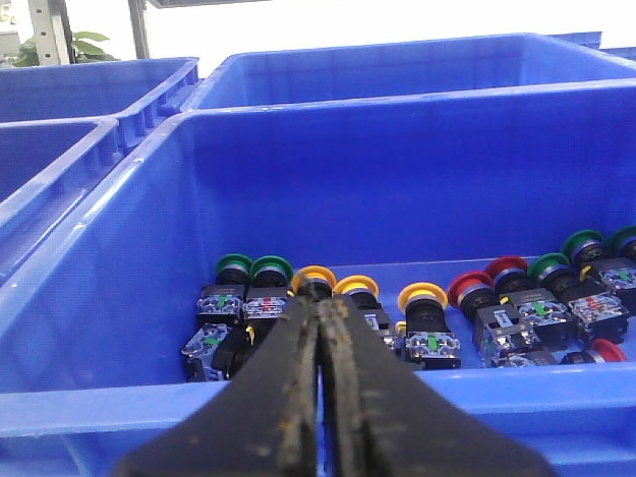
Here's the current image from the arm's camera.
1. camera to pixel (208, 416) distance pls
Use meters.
0.07
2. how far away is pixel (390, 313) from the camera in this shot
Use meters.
0.42
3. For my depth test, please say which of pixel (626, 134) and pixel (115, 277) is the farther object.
pixel (626, 134)
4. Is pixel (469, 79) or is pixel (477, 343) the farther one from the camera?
pixel (469, 79)
